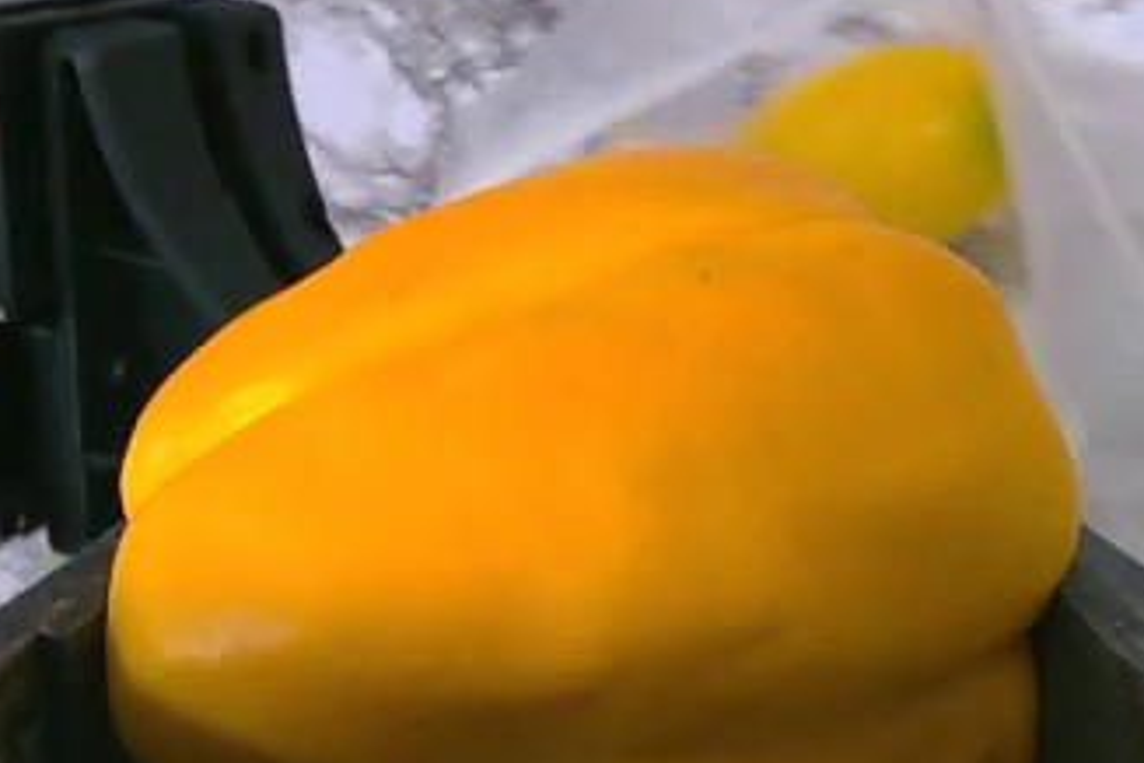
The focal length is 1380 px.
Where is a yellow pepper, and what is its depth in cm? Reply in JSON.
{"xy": [592, 554], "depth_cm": 10.3}
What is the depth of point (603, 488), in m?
0.104
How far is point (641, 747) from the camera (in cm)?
10.7
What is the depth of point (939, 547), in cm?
11.1
